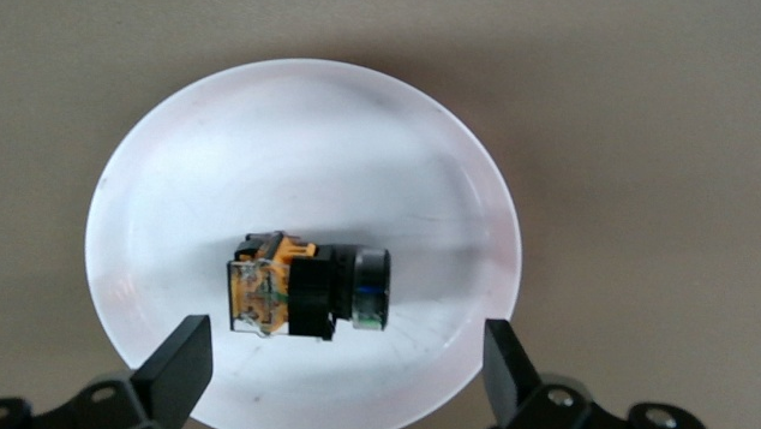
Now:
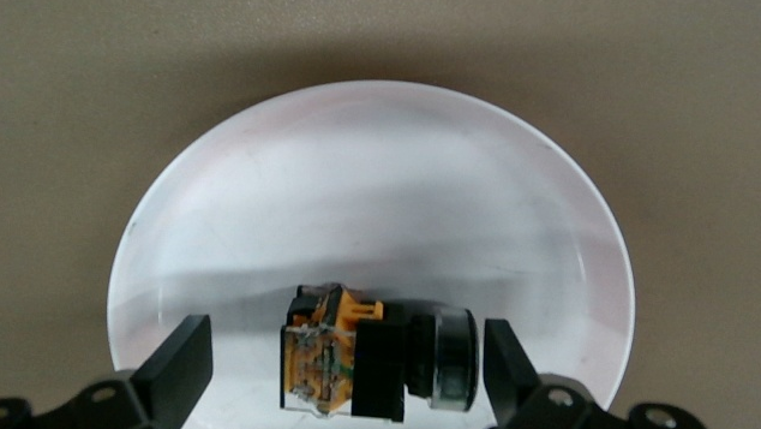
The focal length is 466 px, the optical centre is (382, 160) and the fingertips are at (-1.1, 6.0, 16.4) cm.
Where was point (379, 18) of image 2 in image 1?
[303, 8]
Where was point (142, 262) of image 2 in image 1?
[114, 214]
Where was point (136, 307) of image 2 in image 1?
[110, 252]
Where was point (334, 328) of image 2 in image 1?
[271, 262]
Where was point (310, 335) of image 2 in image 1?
[252, 269]
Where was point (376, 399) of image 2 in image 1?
[308, 321]
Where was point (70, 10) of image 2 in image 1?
[46, 5]
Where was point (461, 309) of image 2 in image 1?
[381, 249]
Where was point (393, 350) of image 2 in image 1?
[320, 280]
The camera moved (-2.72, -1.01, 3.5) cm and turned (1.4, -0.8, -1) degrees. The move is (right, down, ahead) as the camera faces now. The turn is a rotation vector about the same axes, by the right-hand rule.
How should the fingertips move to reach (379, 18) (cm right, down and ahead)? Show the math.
In image 1: (303, 8)
Lens distortion: small
Corrected for the turn = (303, 8) rotated by (-1.4, 0.8, 1) degrees = (313, 20)
Shift in x = 313 - 379 = -66 px
Pixels from centre = 313 - 382 = -69 px
Depth = (focal length × move right - pixels from centre × move ahead) / shift = (466 × (-2.72) - (-69) × 3.5) / (-66) = (-1267.52 - (-241.5)) / (-66) = -1026.02 / (-66) = 15.5 cm
Right of the camera = (x - centre x) × depth / focal length = (379 - 382) × 15.5 / 466 = -0.1 cm
Down from the camera = (y - centre y) × depth / focal length = (18 - 160) × 15.5 / 466 = -4.7 cm
Offset = (right, down, depth) - fingertips = (-0.1, -4.7, 15.5) - (-1.1, 6.0, 16.4) = (1.0, -10.7, -0.9) cm
Would the fingertips close on that exact spot? no
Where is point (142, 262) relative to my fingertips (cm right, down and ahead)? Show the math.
In image 1: (114, 214)
Lens distortion: small
Corrected for the turn = (114, 214) rotated by (-1.4, 0.8, 1) degrees = (121, 220)
Shift in y = 220 - 262 = -42 px
Pixels from centre = 220 - 160 = 60 px
Depth = (focal length × move down - pixels from centre × move ahead) / shift = (466 × (-1.01) - 60 × 3.5) / (-42) = (-470.66 - 210) / (-42) = -680.66 / (-42) = 16.2 cm
Right of the camera = (x - centre x) × depth / focal length = (142 - 382) × 16.2 / 466 = -8.3 cm
Down from the camera = (y - centre y) × depth / focal length = (262 - 160) × 16.2 / 466 = 3.5 cm
Offset = (right, down, depth) - fingertips = (-8.3, 3.5, 16.2) - (-1.1, 6.0, 16.4) = (-7.2, -2.5, -0.2) cm
Would the fingertips close on that exact spot? no
